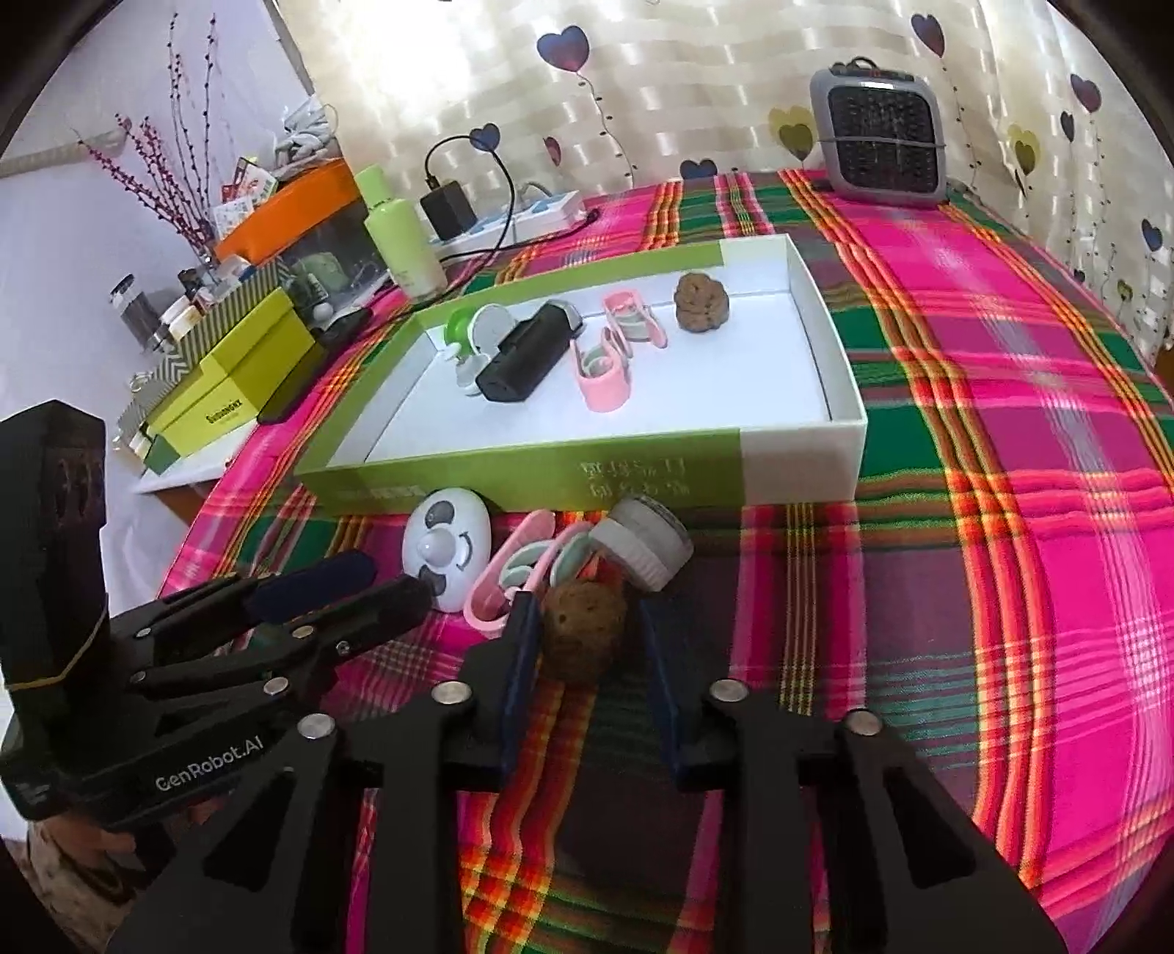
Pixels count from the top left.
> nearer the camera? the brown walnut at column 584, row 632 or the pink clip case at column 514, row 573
The brown walnut
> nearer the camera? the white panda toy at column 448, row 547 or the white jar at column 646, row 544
The white jar
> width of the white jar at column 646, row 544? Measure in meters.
Approximately 0.026 m
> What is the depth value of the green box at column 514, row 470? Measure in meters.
Approximately 0.151 m
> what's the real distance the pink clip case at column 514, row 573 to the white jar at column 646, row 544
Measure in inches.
Approximately 1.8 in
